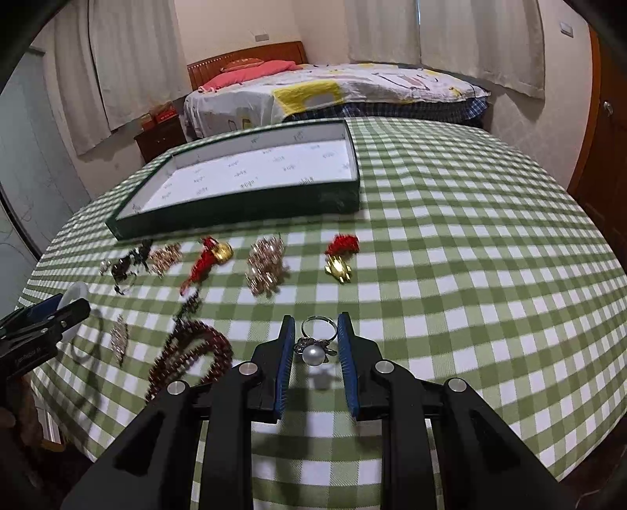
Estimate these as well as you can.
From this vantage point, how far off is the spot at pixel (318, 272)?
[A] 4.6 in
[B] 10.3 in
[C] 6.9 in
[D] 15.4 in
C
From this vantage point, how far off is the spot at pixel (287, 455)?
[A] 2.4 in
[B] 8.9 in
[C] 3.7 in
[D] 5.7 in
C
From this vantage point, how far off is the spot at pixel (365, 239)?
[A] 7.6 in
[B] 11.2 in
A
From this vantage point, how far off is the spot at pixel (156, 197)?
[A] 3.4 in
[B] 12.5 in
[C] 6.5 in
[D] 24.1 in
B
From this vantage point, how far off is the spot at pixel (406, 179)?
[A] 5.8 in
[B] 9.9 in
B
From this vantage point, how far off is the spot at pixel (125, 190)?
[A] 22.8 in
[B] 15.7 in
B
